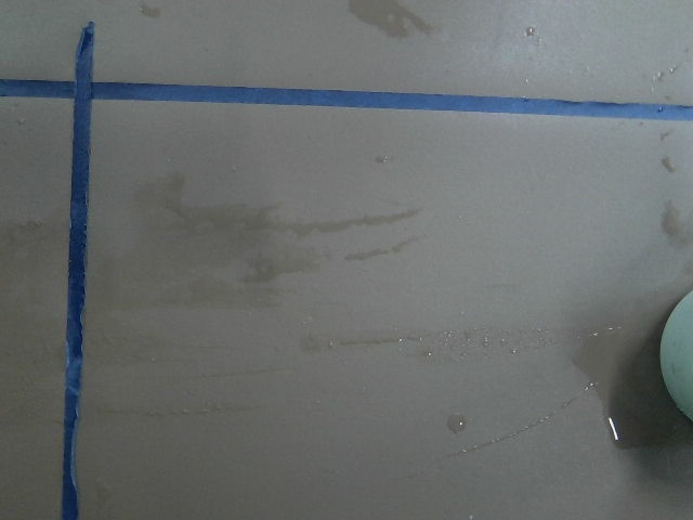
The depth of the spot at pixel (606, 98) is 319 millimeters.
The spot at pixel (276, 311) is at a depth of 303 millimeters.
Seen from the camera, the spot at pixel (600, 263) lies at a depth of 317 millimeters.
The spot at pixel (559, 206) lies at roughly 316 millimeters from the camera.
Looking through the camera, the spot at pixel (248, 359) is about 301 millimeters away.
The distance from the camera to the spot at pixel (559, 33) comes out to 318 millimeters.
